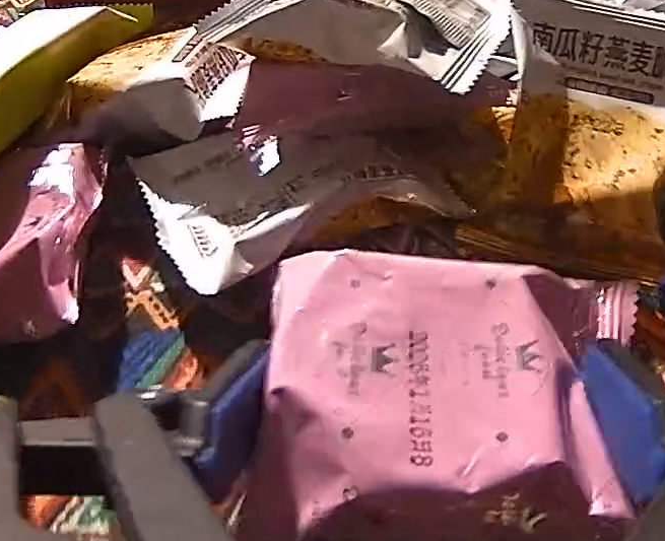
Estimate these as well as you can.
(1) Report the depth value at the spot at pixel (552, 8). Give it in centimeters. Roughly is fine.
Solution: The spot at pixel (552, 8) sits about 20cm away.
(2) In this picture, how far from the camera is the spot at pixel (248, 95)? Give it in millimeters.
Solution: It's about 203mm away.
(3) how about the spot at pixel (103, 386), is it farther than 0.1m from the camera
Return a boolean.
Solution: True
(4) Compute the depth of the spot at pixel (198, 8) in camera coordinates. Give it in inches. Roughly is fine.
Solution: I'd estimate 12in.
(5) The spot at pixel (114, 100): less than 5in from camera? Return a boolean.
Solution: False
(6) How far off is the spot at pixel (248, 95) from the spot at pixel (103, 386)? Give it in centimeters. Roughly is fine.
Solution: The distance is about 9cm.
